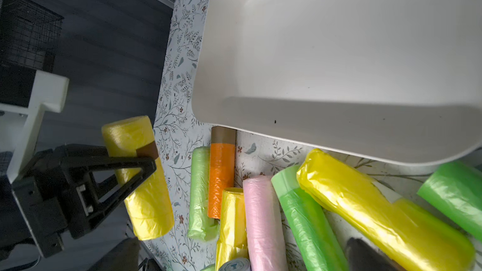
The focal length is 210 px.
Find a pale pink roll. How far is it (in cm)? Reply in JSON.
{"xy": [263, 218], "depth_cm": 27.8}
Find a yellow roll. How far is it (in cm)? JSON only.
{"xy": [421, 243], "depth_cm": 16.9}
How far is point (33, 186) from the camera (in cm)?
16.0
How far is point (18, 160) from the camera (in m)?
0.166
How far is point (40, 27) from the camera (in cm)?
50.2
